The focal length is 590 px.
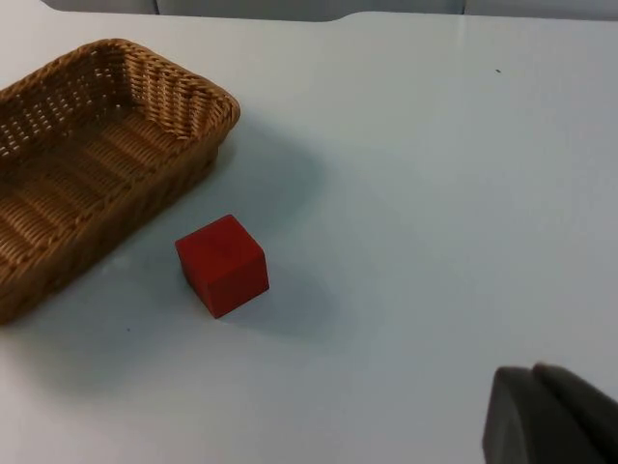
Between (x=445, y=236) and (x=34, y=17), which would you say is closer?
(x=445, y=236)

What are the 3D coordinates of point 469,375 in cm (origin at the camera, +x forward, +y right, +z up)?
(41.8, 11.4, -9.0)

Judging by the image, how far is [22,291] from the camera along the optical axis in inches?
17.20

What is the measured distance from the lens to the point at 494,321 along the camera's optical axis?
17.59 inches

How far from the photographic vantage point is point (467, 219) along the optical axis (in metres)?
0.513

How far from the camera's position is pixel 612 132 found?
58.4 cm

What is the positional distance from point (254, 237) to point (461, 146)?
0.741ft

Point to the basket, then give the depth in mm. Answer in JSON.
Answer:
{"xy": [222, 101], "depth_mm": 524}

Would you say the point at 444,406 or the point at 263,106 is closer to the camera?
the point at 444,406

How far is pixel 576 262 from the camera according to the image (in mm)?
481

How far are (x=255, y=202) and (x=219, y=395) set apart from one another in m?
0.186

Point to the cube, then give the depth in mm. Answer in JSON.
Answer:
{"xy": [222, 266], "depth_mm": 422}

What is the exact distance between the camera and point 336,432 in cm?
39.3

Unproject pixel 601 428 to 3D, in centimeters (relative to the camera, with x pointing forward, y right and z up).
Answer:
(9.5, 4.7, -2.9)

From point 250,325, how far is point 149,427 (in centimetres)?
10.1

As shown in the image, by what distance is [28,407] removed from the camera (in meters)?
0.406

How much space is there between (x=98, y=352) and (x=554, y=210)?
15.53 inches

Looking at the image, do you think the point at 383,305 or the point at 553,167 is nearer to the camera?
the point at 383,305

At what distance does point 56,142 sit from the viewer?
22.59 inches
